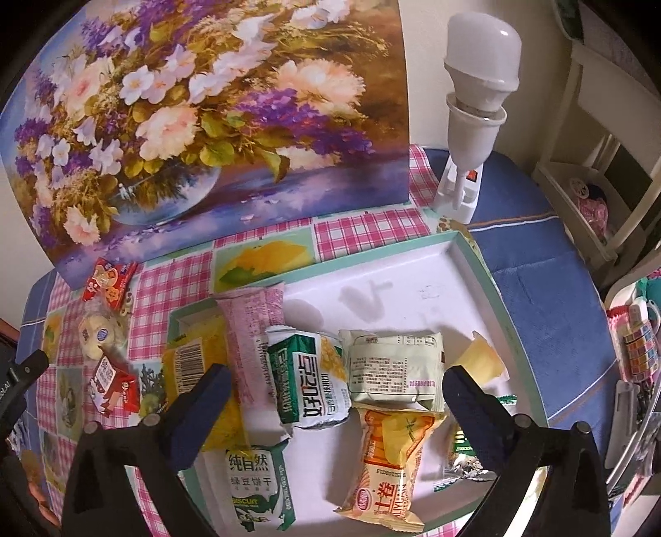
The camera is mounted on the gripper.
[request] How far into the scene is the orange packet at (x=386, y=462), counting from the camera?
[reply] It's 13.0 centimeters away.
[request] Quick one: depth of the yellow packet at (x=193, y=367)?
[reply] Approximately 15.3 centimeters.
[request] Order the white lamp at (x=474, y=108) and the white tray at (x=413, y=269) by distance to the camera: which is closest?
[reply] Going with the white lamp.
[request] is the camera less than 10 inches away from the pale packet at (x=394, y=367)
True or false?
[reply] true
